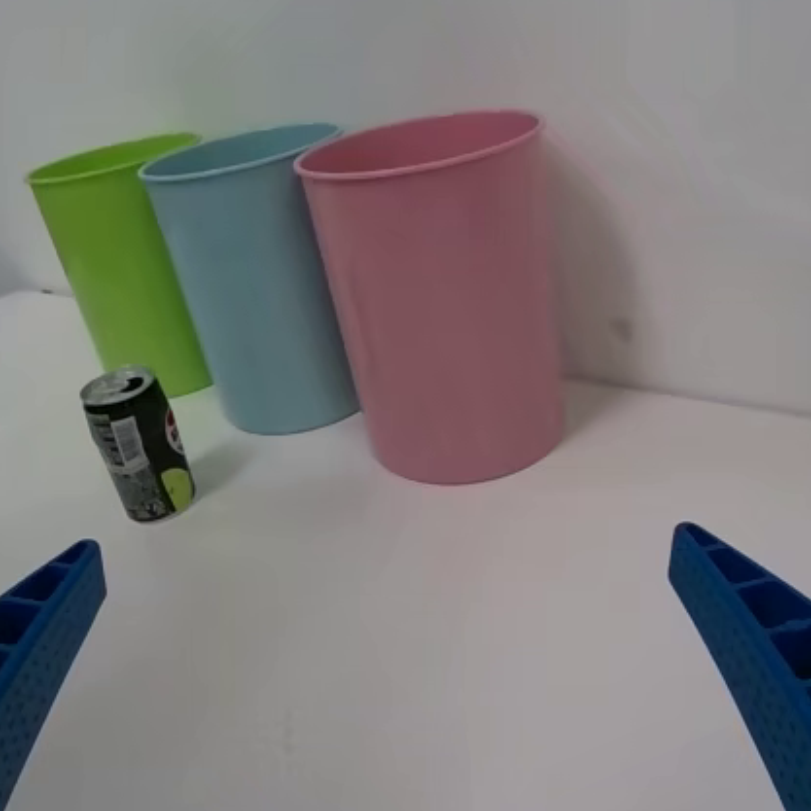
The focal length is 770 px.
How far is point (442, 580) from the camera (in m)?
0.45
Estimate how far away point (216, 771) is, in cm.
35.8
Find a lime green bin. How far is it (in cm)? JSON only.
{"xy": [117, 255], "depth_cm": 66.9}
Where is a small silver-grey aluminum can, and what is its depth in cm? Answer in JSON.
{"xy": [137, 442], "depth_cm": 52.3}
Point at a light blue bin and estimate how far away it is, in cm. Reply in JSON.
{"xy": [257, 275], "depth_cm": 56.9}
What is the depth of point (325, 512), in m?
0.53
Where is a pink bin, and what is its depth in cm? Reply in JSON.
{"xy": [444, 294], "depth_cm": 46.4}
